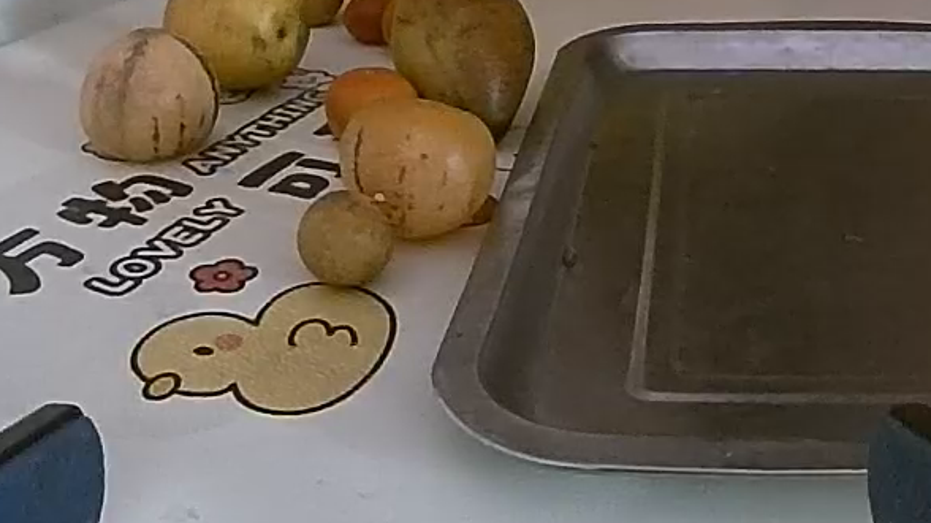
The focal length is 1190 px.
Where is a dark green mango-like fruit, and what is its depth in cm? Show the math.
Position in the image: (466, 46)
Edges: (391, 3), (531, 76)
Span in pixels = sqrt((531 - 391)^2 + (76 - 3)^2) = 158 px
True span: about 5.6 cm
Distance = focal length * true span / span in pixels = 1190 * 5.6 / 158 = 42.2 cm
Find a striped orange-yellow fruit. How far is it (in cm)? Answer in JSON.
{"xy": [418, 165], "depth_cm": 32.4}
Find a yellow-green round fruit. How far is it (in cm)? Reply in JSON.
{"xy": [239, 22], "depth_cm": 42.5}
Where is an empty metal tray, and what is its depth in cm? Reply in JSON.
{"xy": [870, 244], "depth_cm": 33.2}
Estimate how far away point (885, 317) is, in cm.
29.3
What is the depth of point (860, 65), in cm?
46.7
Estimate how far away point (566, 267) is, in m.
0.326
